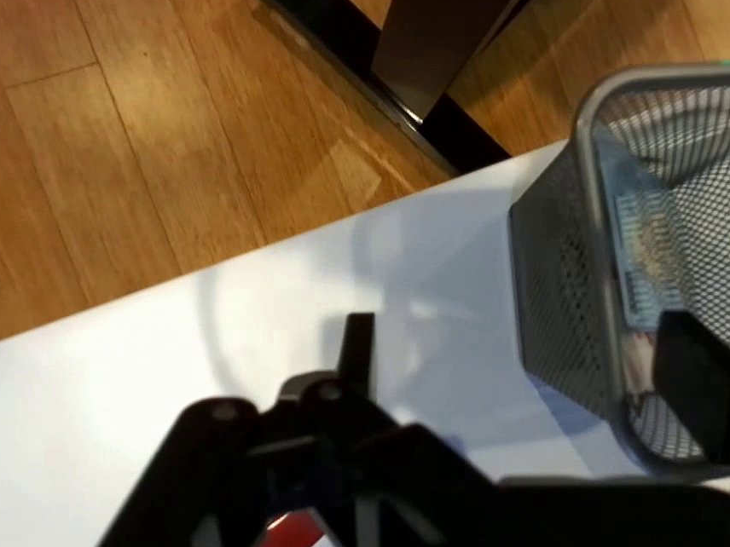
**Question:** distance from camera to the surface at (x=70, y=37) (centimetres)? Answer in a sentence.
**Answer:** The distance between the lens and the surface at (x=70, y=37) is 97 centimeters.

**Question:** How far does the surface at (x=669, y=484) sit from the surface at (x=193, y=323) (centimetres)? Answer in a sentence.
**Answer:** The Euclidean distance from the surface at (x=193, y=323) to the surface at (x=669, y=484) measures 18 centimeters.

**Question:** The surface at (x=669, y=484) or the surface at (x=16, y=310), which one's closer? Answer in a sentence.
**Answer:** From the camera's viewpoint, the closer of the surface at (x=16, y=310) and the surface at (x=669, y=484) is the surface at (x=669, y=484).

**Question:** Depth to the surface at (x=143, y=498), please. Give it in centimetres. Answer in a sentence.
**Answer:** The surface at (x=143, y=498) lies at roughly 9 centimeters from the camera.

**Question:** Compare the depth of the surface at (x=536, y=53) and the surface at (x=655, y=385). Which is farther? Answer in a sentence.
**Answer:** Of the surface at (x=536, y=53) and the surface at (x=655, y=385), the one farther from the camera is the surface at (x=536, y=53).

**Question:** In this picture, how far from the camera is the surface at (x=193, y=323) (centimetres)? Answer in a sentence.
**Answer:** The camera sees the surface at (x=193, y=323) at a depth of 24 centimeters.

